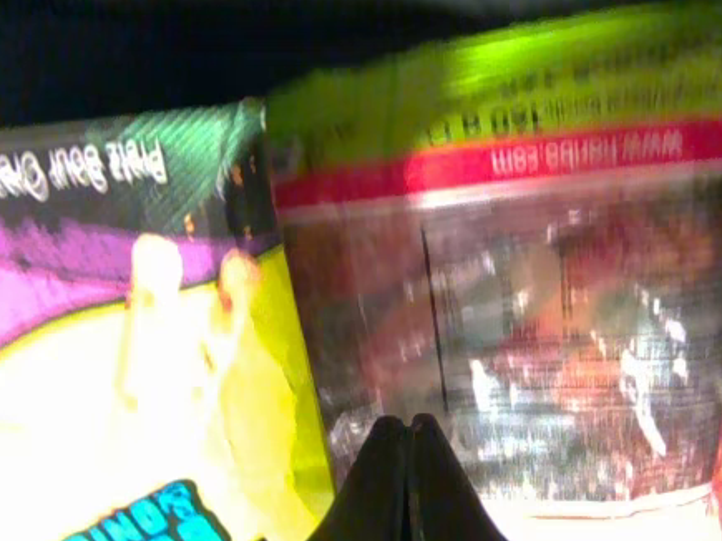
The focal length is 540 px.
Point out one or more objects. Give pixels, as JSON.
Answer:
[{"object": "clear-windowed green packet", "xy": [536, 296]}, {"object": "yellow-green packet", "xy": [90, 395]}]

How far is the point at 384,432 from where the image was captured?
85 millimetres

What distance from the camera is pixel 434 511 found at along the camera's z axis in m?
0.06

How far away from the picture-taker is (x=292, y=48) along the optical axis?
0.14m

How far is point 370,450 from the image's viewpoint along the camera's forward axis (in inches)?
3.15

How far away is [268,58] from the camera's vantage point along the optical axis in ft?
0.47
